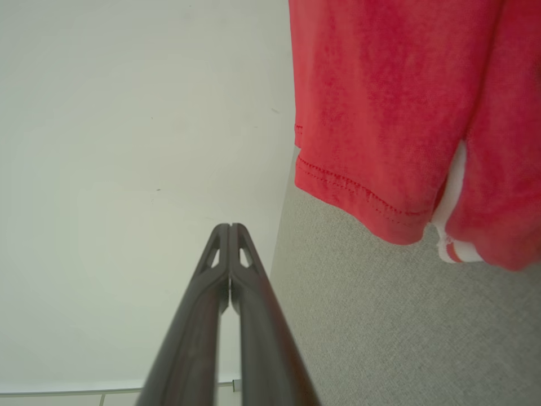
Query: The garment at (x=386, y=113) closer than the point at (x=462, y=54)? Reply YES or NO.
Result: NO
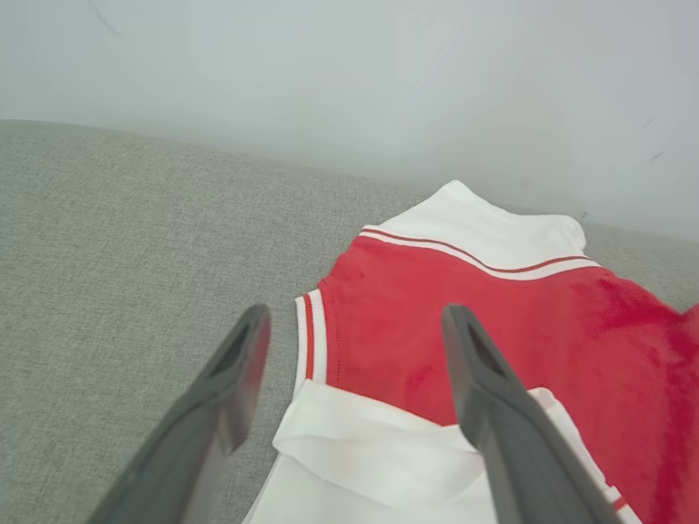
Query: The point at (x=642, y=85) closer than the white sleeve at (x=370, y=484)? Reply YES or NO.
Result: NO
